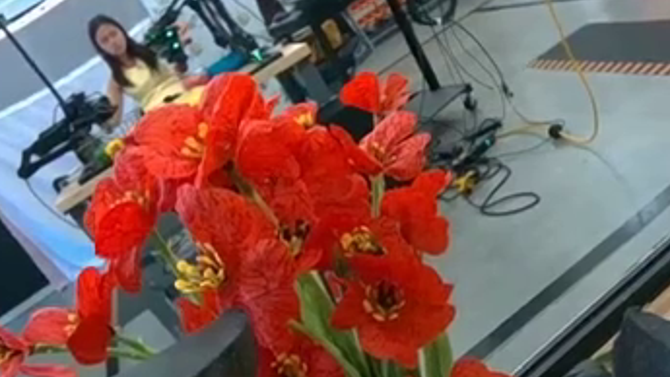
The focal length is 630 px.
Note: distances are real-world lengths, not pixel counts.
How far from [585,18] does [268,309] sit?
12.905 feet

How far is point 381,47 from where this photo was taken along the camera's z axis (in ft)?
13.683

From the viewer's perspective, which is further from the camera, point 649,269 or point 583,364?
point 649,269

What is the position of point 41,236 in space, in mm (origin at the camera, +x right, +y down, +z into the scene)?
(-1781, 296, 3955)

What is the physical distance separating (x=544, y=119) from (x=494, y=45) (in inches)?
55.55

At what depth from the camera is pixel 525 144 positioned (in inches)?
106.59

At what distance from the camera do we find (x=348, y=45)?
138.84 inches

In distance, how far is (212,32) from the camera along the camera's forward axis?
122.09 inches

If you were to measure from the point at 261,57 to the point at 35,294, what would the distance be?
2312 millimetres

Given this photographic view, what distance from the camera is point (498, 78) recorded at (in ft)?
11.490

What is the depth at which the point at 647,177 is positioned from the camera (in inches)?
80.50

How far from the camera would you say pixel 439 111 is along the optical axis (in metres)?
3.356

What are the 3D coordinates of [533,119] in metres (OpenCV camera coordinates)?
(0.921, -0.318, 2.880)

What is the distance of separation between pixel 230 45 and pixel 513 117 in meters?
1.410

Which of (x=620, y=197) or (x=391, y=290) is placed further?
(x=620, y=197)

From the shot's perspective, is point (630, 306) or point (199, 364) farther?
point (630, 306)

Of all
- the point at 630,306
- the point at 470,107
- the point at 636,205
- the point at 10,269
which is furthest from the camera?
the point at 10,269

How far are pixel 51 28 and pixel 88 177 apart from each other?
4.587 feet

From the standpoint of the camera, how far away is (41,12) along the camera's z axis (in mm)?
3560

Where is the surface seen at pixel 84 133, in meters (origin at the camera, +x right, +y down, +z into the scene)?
(-1.094, -0.239, 2.864)

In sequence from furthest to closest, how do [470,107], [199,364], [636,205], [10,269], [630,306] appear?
[10,269] > [470,107] > [636,205] > [630,306] > [199,364]

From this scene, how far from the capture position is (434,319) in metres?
0.148

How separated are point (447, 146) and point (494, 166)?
16.41 inches
